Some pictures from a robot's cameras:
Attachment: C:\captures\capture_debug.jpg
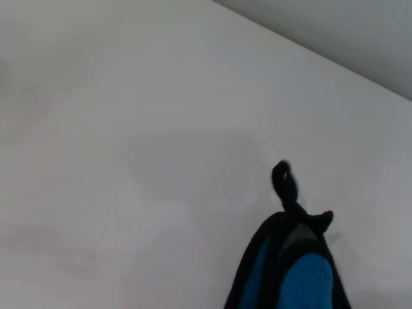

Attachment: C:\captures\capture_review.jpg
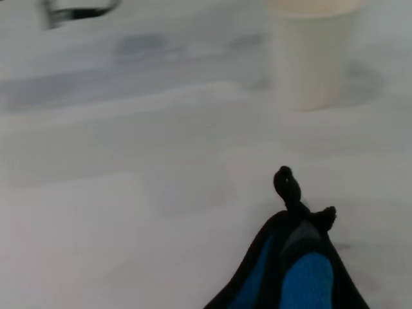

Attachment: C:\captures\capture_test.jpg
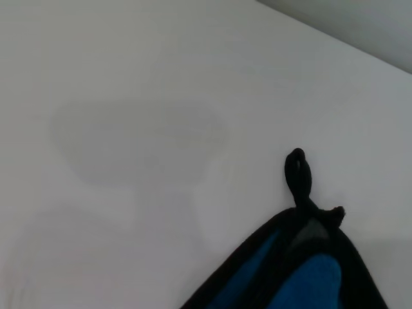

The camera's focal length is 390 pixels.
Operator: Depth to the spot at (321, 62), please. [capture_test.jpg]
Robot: 30.8 centimetres.
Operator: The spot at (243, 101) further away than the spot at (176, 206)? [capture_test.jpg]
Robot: Yes.
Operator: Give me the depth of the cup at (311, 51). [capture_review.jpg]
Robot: 27.4 centimetres.
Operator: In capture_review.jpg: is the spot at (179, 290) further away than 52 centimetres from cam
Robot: No.
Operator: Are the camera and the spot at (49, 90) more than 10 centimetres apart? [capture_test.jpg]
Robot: Yes.
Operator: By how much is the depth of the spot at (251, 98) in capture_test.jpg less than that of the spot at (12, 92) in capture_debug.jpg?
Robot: 6.3 centimetres.
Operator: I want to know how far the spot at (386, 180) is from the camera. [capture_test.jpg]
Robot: 26.0 centimetres.
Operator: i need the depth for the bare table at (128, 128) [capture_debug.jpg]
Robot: 33.1 centimetres.
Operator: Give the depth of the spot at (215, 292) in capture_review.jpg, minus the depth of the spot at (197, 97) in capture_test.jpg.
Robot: -6.2 centimetres.
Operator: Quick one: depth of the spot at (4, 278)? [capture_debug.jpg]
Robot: 25.9 centimetres.
